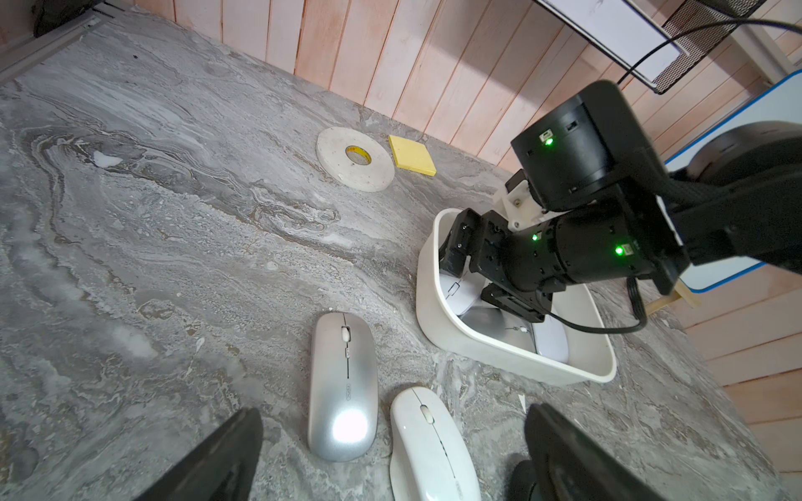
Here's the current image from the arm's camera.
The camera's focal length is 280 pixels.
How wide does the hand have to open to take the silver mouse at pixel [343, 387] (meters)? Around 0.052m across.
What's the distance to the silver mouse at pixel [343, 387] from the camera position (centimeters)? Looks like 21.7cm.
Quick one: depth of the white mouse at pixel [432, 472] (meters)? That's 0.204m.
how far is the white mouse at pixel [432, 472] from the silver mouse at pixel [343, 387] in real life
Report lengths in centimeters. About 8.6cm.
